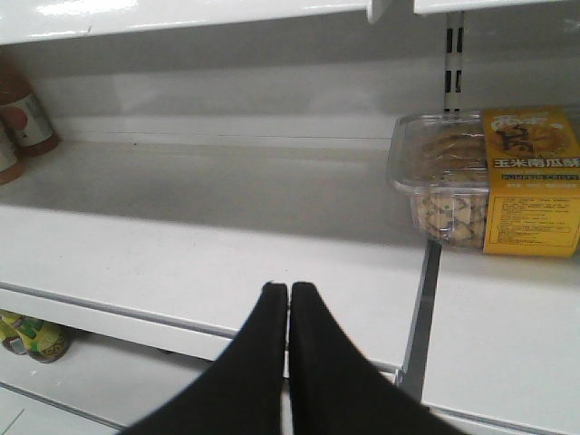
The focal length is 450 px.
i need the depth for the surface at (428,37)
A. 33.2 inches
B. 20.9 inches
B. 20.9 inches
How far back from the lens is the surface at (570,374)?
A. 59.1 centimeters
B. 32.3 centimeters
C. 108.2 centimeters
B. 32.3 centimeters
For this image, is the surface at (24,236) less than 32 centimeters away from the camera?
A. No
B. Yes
A. No
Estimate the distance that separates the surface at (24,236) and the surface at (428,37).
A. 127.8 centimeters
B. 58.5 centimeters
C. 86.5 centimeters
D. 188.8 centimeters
B. 58.5 centimeters
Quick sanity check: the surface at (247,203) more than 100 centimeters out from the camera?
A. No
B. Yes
A. No
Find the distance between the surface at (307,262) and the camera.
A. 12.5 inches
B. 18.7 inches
B. 18.7 inches
